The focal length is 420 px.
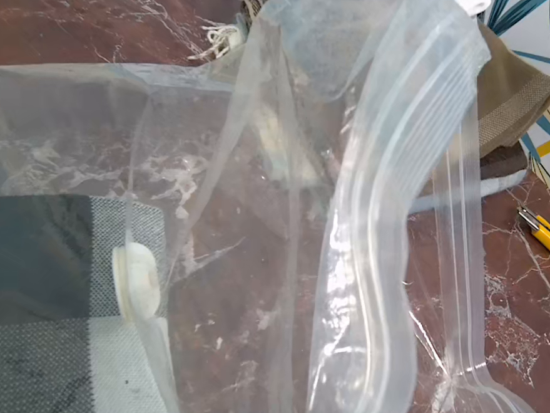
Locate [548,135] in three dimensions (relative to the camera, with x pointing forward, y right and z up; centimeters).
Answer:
(58.1, 41.8, 10.1)

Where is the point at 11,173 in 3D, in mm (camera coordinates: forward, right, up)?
(329, -180, 22)

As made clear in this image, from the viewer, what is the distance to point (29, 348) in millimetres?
264

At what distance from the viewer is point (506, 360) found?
14.12 inches

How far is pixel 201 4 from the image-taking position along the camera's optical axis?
0.53 meters

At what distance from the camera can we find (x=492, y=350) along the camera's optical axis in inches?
14.18

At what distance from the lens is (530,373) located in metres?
0.36

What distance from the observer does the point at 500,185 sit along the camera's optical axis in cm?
47.8

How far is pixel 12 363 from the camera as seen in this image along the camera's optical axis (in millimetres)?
259

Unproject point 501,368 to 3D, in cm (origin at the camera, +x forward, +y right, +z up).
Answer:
(35.1, 20.5, -13.7)

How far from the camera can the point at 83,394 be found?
25.6cm

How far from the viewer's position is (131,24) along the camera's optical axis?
46.4cm
